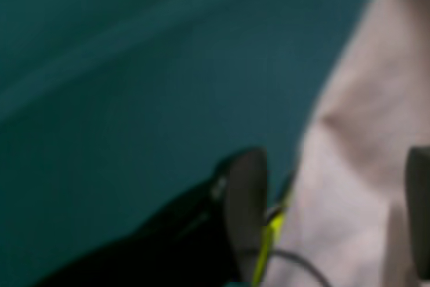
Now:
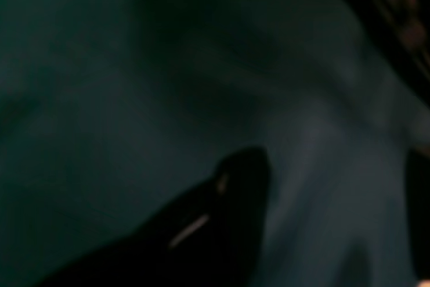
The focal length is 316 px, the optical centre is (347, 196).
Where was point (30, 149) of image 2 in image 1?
out of view
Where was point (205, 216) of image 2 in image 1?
on the gripper
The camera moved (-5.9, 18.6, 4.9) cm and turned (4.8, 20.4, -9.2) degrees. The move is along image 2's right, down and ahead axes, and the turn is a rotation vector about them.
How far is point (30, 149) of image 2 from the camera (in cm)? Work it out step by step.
In image 1: out of view, so can't triangulate
Depth by eye ≈ 8.1 cm
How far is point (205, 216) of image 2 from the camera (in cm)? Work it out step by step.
In image 1: it moves with the camera, so can't triangulate
Depth by eye ≈ 7.3 cm
